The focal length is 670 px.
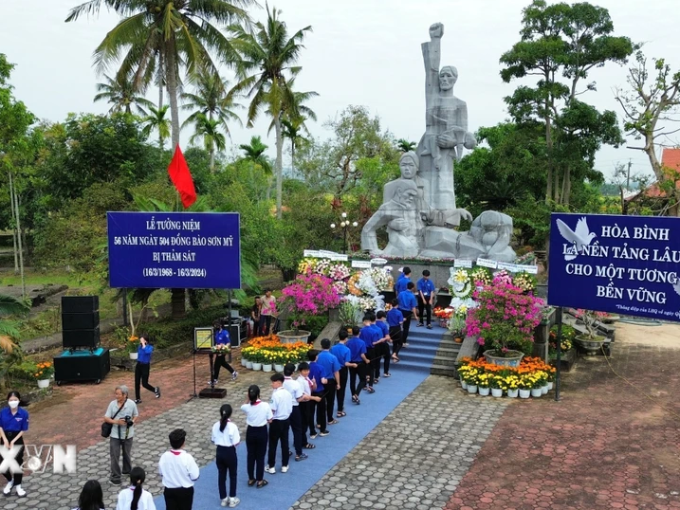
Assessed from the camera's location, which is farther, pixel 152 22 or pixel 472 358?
pixel 152 22

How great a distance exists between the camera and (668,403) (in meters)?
12.4

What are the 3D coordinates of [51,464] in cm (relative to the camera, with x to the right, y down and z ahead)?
(-427, 310, 1000)

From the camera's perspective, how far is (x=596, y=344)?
16.2 meters

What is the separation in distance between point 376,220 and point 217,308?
5.63m

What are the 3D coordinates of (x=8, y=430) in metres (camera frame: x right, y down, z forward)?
(-4.35, 2.31, 8.85)

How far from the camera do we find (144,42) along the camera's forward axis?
2390cm

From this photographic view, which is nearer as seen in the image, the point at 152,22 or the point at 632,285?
the point at 632,285

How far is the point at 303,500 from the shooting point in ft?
28.0

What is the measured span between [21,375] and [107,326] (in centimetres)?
749

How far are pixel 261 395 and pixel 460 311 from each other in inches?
204

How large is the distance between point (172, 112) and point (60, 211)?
5707 mm

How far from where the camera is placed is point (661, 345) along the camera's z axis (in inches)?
681

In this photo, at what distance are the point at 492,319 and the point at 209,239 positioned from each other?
6.26 metres

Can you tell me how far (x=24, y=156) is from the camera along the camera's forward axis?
2485cm

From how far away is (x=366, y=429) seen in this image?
11132mm

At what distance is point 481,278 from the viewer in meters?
16.3

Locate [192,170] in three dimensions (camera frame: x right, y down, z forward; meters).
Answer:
(-6.40, -3.68, 29.04)

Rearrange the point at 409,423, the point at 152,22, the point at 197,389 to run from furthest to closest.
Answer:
the point at 152,22 → the point at 197,389 → the point at 409,423

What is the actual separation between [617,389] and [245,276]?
9894 millimetres

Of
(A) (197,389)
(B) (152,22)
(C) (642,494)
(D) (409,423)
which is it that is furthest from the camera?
(B) (152,22)

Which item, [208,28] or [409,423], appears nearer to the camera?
[409,423]

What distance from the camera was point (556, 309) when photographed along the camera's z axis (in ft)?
52.8
